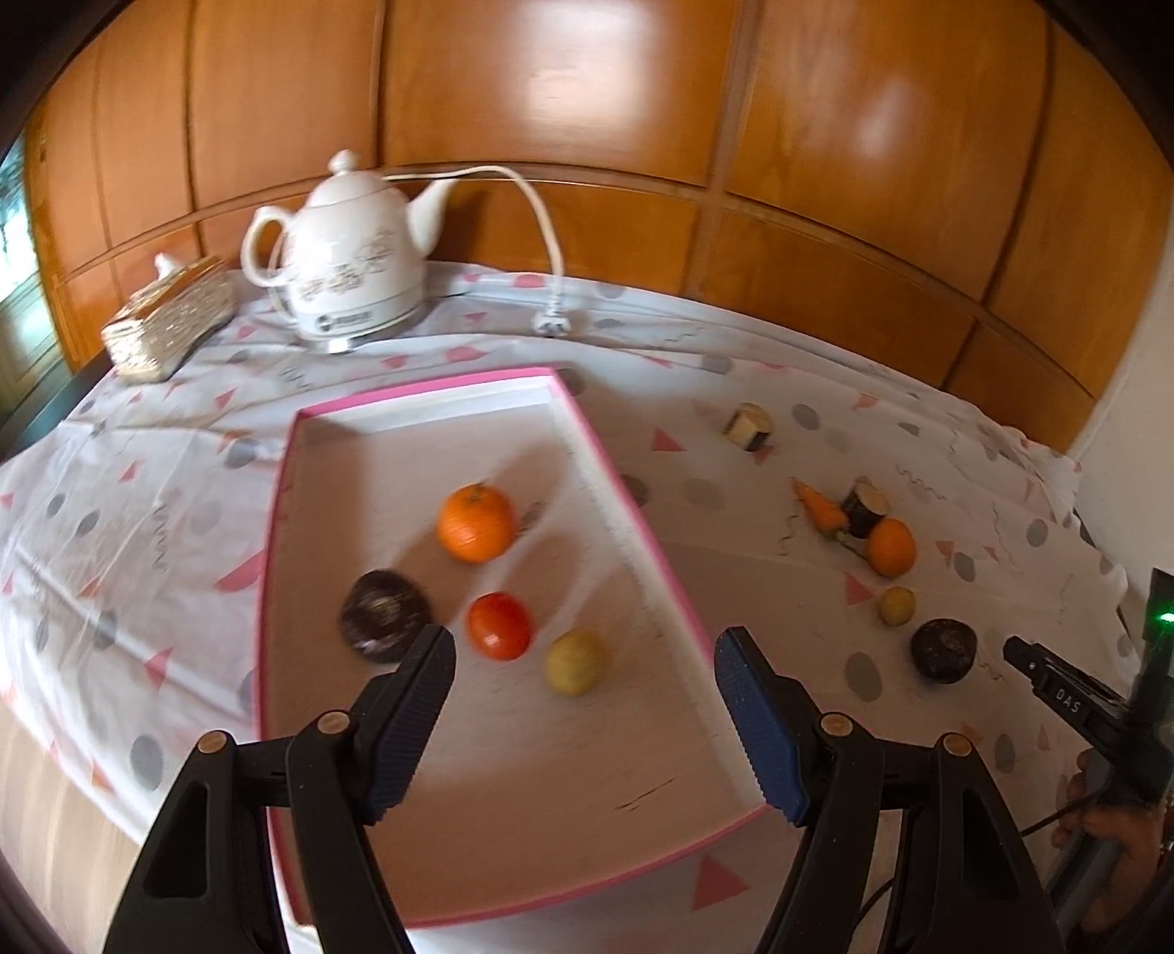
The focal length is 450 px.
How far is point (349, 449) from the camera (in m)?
0.28
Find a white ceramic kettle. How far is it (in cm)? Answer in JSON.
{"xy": [356, 243], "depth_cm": 31.3}
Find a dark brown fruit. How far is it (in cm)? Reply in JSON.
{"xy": [385, 614], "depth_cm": 17.9}
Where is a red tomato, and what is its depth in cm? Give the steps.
Position in the image: (499, 621)
Opposite edges: (474, 601), (524, 651)
Apparent span = sqrt((524 - 474)**2 + (651 - 601)**2) = 71 px
True span ~ 3.0 cm
Distance = focal length * true span / apparent span = 450 * 3.0 / 71 = 19.0 cm
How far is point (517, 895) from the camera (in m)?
0.12
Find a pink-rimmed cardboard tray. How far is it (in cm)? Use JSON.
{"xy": [540, 796], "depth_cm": 15.5}
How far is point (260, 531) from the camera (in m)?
0.23
